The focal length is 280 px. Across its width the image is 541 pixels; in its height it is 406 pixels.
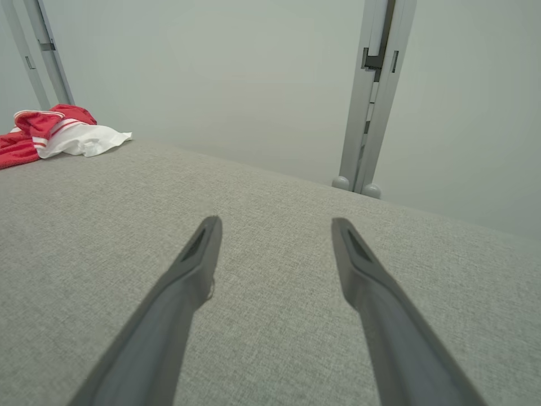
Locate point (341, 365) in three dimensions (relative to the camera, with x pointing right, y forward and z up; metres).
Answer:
(0.040, 0.158, -0.093)

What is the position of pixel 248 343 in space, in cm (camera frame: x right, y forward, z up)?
(-1.3, 16.8, -8.5)

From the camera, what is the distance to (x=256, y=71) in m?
0.610

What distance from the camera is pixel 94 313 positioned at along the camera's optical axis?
0.183 metres

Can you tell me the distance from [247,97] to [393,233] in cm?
50.4

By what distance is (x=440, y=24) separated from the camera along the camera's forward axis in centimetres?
43.6

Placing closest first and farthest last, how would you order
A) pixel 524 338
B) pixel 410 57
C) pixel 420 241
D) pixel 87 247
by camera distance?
pixel 524 338, pixel 87 247, pixel 420 241, pixel 410 57

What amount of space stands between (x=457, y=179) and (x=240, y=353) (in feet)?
1.800

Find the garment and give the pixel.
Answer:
(36,135)

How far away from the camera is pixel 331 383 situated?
15.0 centimetres

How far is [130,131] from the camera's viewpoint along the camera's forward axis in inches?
35.23

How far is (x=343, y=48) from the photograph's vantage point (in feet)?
1.687

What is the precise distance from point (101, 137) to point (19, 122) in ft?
0.368

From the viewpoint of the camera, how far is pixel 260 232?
0.256m

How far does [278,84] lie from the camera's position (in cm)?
60.3

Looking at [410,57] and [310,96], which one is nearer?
[410,57]

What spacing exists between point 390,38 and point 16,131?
0.642m

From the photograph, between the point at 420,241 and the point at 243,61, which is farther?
the point at 243,61
